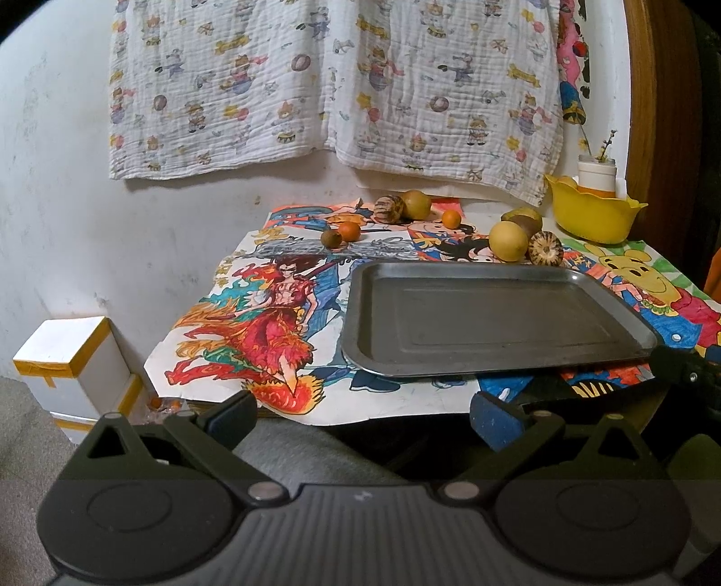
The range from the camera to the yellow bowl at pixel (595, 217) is 473 mm.
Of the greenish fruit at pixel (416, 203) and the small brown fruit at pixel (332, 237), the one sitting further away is the greenish fruit.
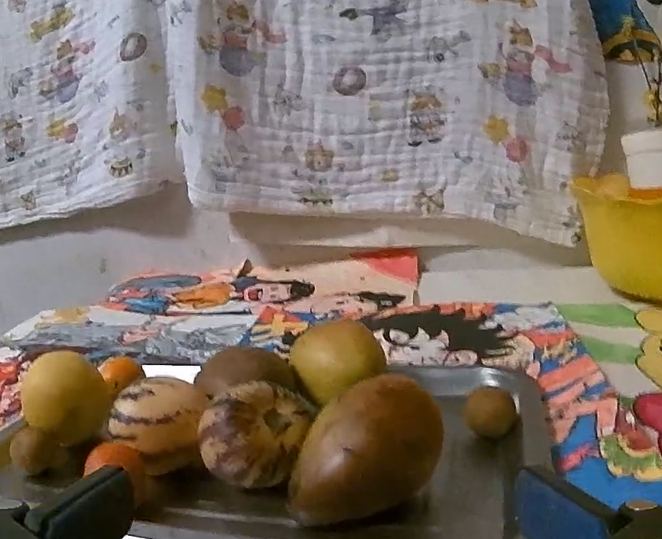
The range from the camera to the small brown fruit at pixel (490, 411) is 284 mm.
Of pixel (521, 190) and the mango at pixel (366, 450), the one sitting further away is pixel (521, 190).
